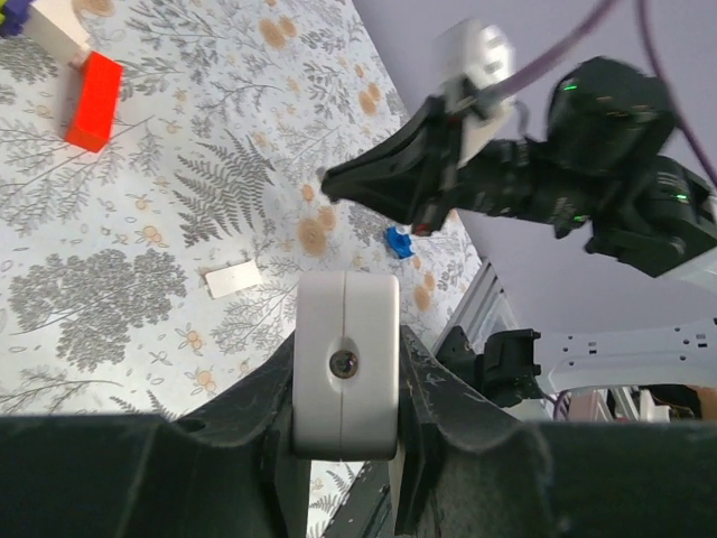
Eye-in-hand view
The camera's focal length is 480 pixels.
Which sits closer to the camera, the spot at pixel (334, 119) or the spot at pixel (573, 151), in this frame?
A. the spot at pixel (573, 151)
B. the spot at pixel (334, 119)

A

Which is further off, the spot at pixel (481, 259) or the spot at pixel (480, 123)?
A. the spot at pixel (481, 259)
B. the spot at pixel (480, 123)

A

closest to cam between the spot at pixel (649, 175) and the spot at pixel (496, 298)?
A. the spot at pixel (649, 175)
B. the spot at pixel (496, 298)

A

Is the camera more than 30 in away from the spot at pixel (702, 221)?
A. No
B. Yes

A

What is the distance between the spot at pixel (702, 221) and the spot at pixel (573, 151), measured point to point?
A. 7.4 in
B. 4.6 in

B

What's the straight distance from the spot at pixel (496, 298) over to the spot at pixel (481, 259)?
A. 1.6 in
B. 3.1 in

B

